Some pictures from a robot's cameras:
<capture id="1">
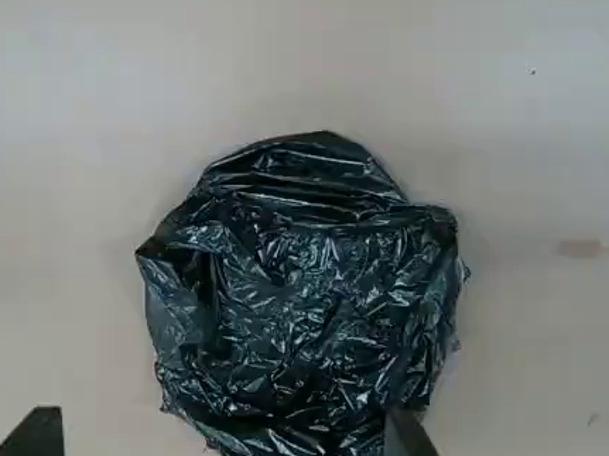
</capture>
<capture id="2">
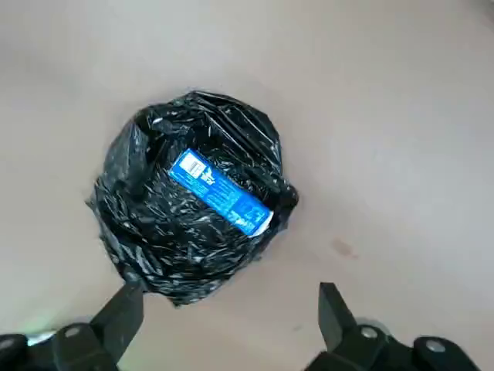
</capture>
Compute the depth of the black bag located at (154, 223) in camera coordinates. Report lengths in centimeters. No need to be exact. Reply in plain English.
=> The black bag located at (154, 223) is at a depth of 56 centimeters.
